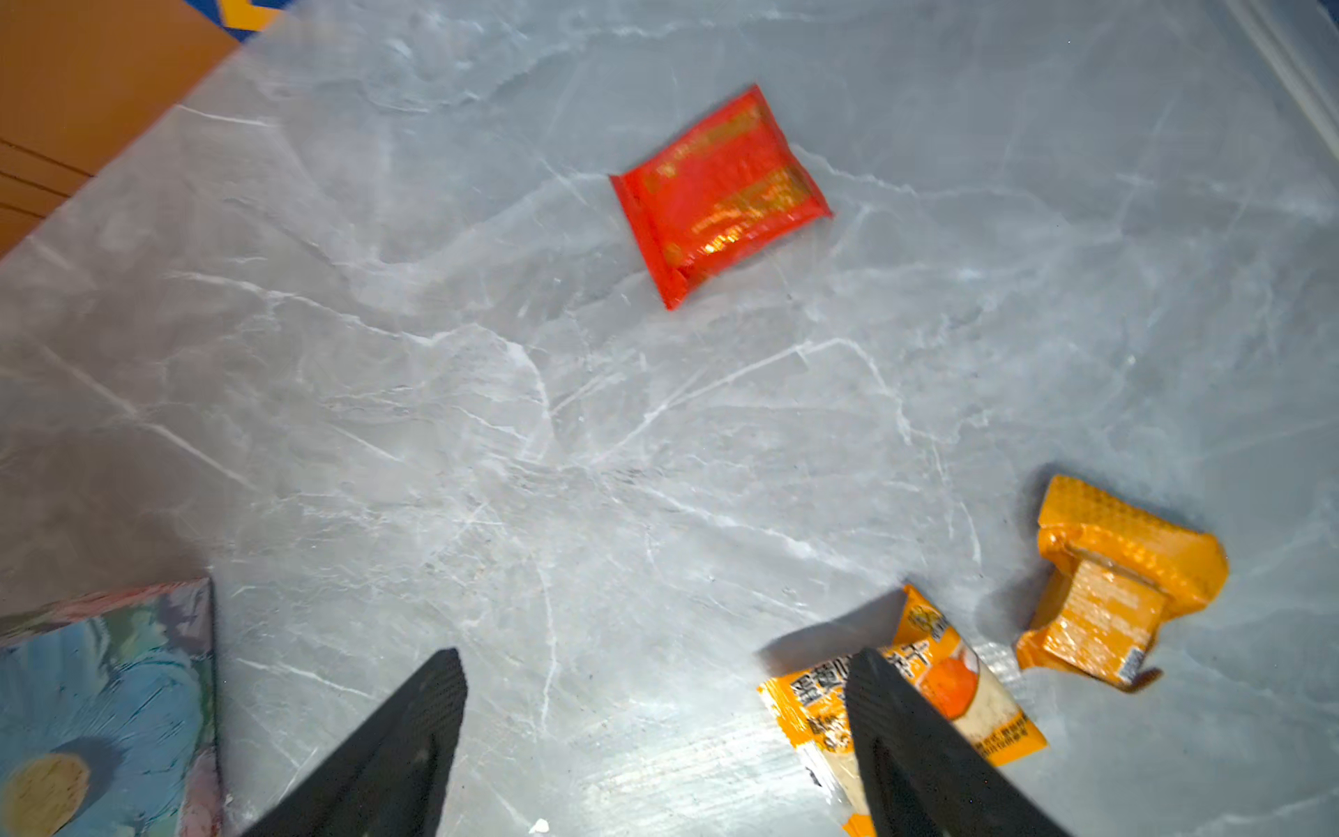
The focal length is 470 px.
Between the claim that the yellow-orange packet at pixel x=963, y=696 is further left than the red packet at pixel x=720, y=196 and the claim that the red packet at pixel x=720, y=196 is further left than the yellow-orange packet at pixel x=963, y=696, which is correct, the first claim or the second claim? Answer: The second claim.
Suppose the arm on whichever side of the frame is closer handles the yellow-orange packet at pixel x=963, y=696. Is that the left-side arm? Answer: No.
